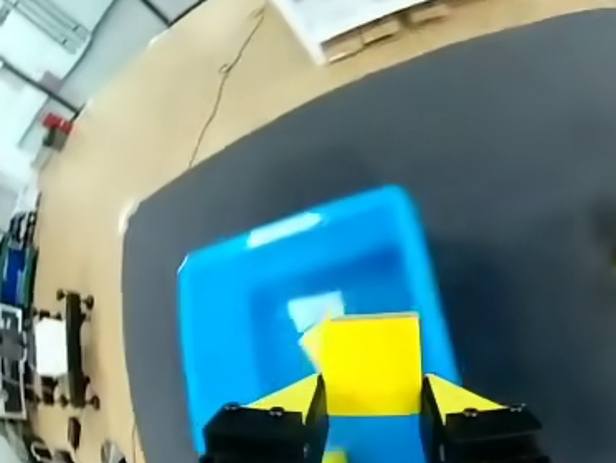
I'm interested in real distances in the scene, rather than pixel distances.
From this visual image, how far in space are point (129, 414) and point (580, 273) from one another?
1816 mm

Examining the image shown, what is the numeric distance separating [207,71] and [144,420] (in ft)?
6.518

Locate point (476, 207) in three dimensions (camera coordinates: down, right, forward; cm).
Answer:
(-1.8, 12.0, 22.8)

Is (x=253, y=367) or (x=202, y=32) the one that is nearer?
(x=253, y=367)

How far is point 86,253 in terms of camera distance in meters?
1.956

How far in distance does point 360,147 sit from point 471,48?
0.493 ft

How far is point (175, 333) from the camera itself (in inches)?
12.93

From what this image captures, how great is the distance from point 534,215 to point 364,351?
6.99 inches

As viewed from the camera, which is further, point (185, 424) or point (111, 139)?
point (111, 139)

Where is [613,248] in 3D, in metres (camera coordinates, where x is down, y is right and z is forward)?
(0.010, 0.206, 0.169)

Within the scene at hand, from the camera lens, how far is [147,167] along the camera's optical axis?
1.836m

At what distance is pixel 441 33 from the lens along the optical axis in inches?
47.08

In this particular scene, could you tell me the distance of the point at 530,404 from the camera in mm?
169

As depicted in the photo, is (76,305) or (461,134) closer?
(461,134)

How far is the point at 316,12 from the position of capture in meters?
1.207

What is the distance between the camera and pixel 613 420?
0.133 metres

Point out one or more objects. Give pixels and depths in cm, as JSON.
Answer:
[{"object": "yellow cube", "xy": [369, 359], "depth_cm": 10.7}]

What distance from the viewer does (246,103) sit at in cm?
157.1
